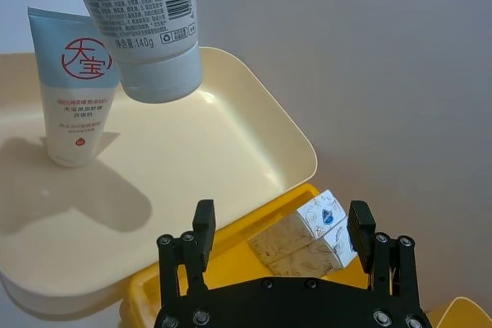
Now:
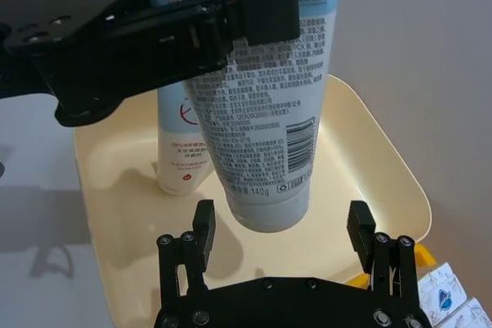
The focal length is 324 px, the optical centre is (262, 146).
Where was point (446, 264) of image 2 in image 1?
[327, 190]
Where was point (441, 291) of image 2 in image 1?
[324, 210]
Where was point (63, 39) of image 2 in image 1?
moved
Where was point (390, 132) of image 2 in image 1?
[278, 95]
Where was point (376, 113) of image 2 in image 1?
[264, 79]
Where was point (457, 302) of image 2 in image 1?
[337, 218]
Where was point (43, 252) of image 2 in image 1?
out of view
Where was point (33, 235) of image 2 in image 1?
out of view
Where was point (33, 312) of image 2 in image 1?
out of view
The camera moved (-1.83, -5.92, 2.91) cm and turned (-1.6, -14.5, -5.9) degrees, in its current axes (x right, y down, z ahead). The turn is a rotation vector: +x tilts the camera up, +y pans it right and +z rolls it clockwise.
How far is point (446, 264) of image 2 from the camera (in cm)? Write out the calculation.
Match in image 1: (327, 190)
Lens distortion: small
Corrected for the turn = (327, 190) rotated by (1.6, 14.5, 5.9) degrees = (413, 196)
Shift in y = 196 - 264 = -68 px
Pixels from centre = 196 - 146 = 50 px
Depth = (focal length × move down - pixels from centre × move ahead) / shift = (324 × (-5.92) - 50 × 2.91) / (-68) = (-1918.08 - 145.5) / (-68) = -2063.58 / (-68) = 30.3 cm
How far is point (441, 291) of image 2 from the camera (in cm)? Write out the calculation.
Match in image 1: (324, 210)
Lens distortion: small
Corrected for the turn = (324, 210) rotated by (1.6, 14.5, 5.9) degrees = (407, 216)
Shift in y = 216 - 291 = -75 px
Pixels from centre = 216 - 146 = 70 px
Depth = (focal length × move down - pixels from centre × move ahead) / shift = (324 × (-5.92) - 70 × 2.91) / (-75) = (-1918.08 - 203.7) / (-75) = -2121.78 / (-75) = 28.3 cm
